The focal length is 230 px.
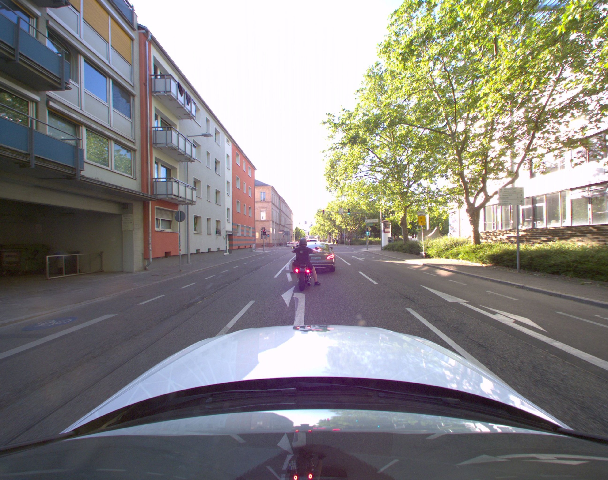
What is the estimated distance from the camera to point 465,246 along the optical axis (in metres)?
14.0

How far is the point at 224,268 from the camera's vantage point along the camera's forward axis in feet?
45.0

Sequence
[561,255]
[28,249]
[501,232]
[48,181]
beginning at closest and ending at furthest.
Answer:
[48,181] → [561,255] → [28,249] → [501,232]

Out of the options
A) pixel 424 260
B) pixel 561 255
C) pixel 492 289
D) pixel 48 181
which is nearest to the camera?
pixel 492 289

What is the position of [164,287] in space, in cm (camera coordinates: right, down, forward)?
(-521, 176, 825)

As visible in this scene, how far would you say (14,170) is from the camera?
6.31 meters

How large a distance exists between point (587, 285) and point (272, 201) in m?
50.5

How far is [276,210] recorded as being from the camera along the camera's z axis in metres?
57.6

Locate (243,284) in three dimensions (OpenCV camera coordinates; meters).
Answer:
(-2.35, 1.66, 8.27)

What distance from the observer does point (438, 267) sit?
12270 mm

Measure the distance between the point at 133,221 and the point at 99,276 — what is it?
9.13 feet

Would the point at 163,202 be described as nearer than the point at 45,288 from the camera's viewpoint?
No

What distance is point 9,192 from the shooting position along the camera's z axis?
699cm

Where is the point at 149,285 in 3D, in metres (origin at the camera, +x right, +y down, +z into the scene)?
(-6.09, 1.78, 8.73)

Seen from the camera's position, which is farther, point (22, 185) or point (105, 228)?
point (105, 228)

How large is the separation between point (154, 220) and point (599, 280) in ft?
59.8

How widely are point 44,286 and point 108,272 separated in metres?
3.47

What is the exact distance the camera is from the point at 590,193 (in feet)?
58.9

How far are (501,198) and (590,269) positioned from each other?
11.7 ft

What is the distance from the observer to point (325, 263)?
10.00m

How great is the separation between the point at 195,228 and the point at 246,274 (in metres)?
9.15

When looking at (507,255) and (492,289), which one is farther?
(507,255)

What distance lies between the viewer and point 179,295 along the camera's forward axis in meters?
6.90
